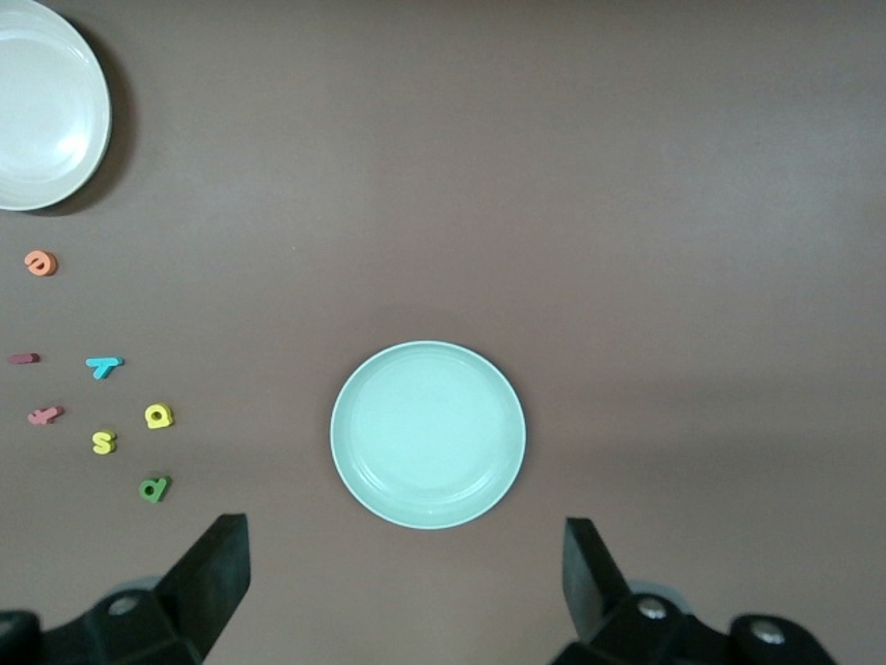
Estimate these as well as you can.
Prompt: Fingertips to the blue plate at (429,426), what's the distance?
A: 10.7 cm B: 5.6 cm C: 40.0 cm D: 20.7 cm
Response: C

